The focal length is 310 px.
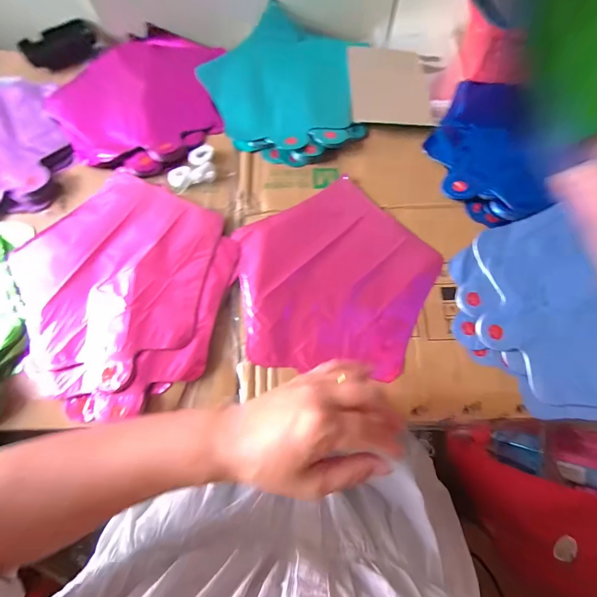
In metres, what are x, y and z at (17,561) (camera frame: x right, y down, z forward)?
(-0.181, 0.169, 0.197)

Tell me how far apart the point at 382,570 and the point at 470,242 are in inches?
13.19

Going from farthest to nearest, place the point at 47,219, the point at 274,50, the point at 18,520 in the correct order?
the point at 274,50
the point at 47,219
the point at 18,520

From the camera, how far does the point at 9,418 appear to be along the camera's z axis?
31.4 cm

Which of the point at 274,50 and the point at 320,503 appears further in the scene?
the point at 274,50

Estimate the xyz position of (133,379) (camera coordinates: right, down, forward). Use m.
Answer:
(-0.167, 0.082, 0.312)

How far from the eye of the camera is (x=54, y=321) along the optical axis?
1.104 feet

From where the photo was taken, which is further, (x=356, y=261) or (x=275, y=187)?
(x=275, y=187)

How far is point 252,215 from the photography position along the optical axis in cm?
38.5

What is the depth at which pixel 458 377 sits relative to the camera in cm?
32.2

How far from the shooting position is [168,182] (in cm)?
40.3

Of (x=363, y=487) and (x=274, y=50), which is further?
(x=274, y=50)

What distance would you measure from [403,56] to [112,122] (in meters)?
0.431

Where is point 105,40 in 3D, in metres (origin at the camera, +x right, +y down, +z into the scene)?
(-0.329, -0.439, 0.523)

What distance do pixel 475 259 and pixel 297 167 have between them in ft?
0.810

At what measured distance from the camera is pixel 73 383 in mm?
312

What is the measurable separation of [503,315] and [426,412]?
13.4cm

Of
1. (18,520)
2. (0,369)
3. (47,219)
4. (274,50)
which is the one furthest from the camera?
(274,50)

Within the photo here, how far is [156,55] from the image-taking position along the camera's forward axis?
495 millimetres

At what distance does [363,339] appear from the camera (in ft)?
1.089

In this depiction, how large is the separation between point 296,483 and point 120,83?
1.857 ft

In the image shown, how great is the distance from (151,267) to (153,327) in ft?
0.236

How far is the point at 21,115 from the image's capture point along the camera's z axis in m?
0.453
